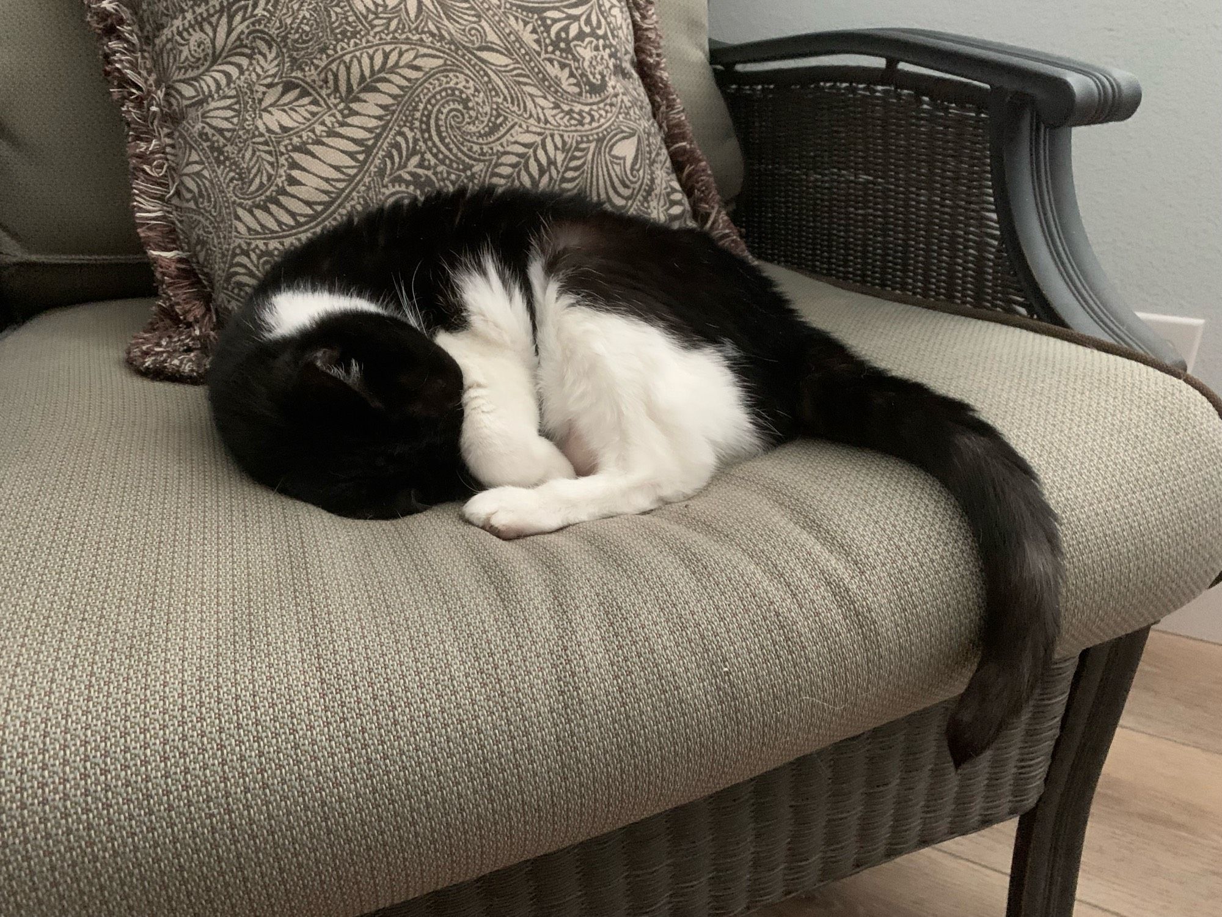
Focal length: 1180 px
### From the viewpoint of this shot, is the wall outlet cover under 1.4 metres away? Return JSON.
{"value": true}

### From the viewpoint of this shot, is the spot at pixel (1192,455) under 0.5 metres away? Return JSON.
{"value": false}

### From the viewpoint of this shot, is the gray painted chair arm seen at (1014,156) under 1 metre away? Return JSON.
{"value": true}

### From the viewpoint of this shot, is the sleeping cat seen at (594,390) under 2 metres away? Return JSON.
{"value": true}

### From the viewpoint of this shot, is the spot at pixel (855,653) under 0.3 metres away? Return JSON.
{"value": false}

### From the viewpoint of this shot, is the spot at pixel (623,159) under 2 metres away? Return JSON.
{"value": true}

